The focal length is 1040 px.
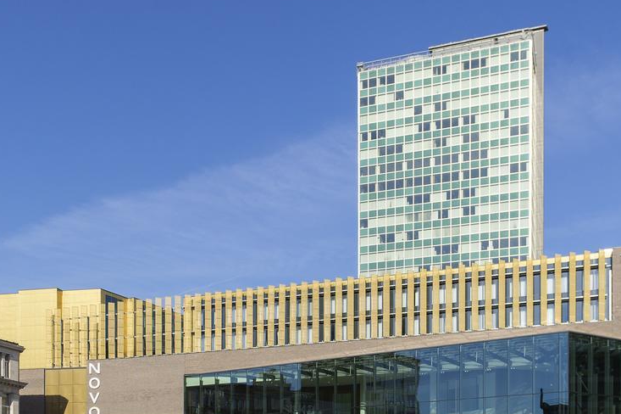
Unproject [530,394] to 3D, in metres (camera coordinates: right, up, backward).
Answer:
(14.42, -12.28, -67.08)

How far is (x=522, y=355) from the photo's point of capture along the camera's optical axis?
223ft

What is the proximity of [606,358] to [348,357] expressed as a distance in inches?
735

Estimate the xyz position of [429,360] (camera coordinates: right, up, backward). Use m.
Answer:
(8.40, -10.75, -72.24)

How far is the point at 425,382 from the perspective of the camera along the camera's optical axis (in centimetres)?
7221

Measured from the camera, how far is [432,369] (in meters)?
71.9

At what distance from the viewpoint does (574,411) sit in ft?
220

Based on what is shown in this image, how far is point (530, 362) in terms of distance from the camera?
223 feet

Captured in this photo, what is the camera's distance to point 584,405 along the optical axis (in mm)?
68063

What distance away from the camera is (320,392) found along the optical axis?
79182 millimetres

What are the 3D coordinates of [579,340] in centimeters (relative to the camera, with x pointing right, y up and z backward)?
(1800, -891, -6862)

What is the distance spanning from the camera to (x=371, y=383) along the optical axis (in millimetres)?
76026

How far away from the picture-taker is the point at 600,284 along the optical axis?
78.7 meters
